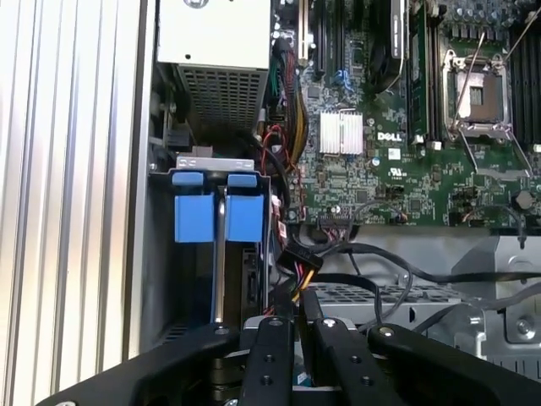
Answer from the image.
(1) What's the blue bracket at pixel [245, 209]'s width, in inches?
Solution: It's about 0.8 in across.
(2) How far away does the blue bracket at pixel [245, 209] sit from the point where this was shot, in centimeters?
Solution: Its depth is about 19.2 cm.
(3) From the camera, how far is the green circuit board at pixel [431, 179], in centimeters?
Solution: Roughly 35.4 cm.
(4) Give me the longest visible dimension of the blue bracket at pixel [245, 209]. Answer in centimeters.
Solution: Approximately 3.8 cm.
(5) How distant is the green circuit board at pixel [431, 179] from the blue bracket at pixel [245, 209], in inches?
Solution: It's about 9.8 in.
